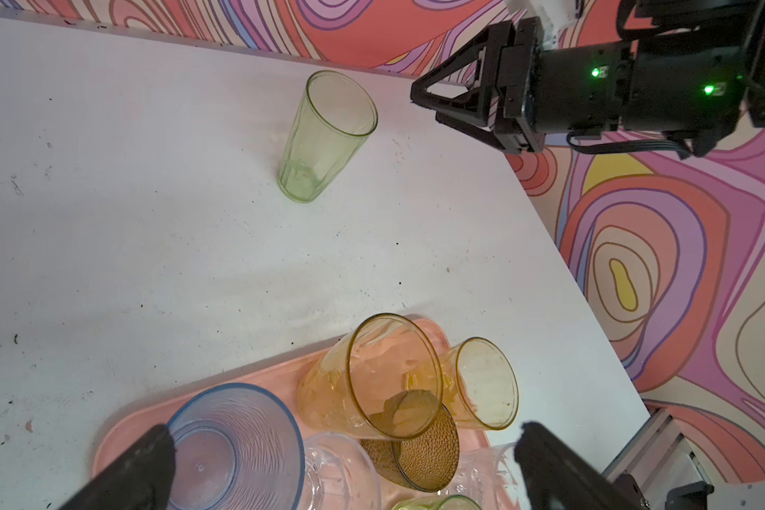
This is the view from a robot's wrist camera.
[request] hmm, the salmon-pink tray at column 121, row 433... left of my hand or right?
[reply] left
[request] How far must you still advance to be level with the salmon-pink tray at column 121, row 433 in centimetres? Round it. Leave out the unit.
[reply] 13
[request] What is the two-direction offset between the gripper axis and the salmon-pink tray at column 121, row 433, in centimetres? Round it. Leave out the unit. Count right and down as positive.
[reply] -18, 17
